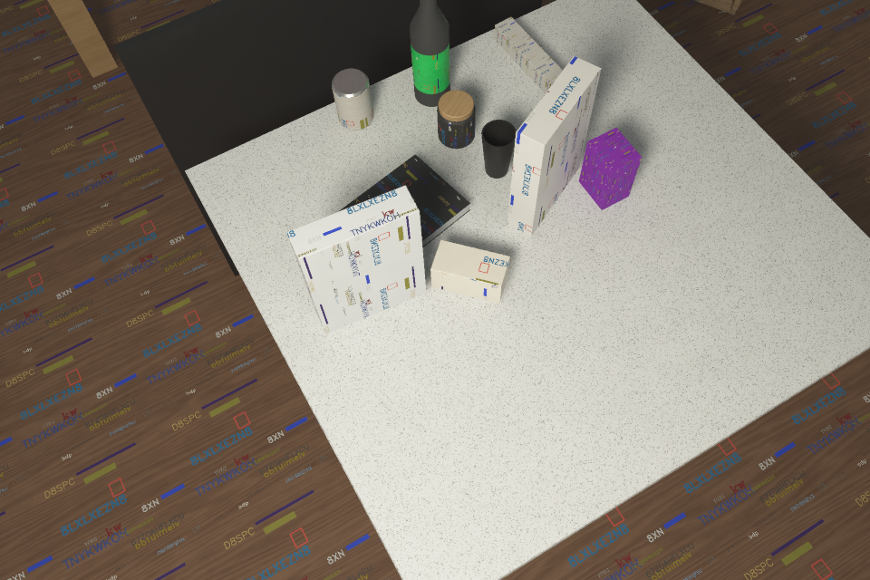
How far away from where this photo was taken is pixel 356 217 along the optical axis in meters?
1.238

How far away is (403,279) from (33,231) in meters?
1.725

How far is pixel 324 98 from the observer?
6.781 feet

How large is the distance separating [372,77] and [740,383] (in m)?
1.224

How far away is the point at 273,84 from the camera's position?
193.5 centimetres

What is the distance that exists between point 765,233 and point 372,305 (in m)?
0.756

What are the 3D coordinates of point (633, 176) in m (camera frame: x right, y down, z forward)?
(0.372, -0.213, 1.504)

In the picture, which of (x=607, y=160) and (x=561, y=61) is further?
(x=561, y=61)

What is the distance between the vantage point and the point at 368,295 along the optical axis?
1399mm

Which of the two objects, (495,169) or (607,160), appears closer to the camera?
(607,160)

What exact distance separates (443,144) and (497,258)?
0.325 m

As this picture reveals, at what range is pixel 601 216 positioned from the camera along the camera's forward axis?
5.086 feet

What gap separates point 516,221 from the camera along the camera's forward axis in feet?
4.982

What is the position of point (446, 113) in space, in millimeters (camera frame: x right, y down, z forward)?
(22, -340, 1548)

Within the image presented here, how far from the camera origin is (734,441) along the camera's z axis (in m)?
2.211

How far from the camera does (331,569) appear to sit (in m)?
2.088

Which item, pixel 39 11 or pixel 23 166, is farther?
pixel 39 11

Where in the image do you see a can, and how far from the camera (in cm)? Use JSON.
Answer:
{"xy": [352, 99], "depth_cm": 157.3}
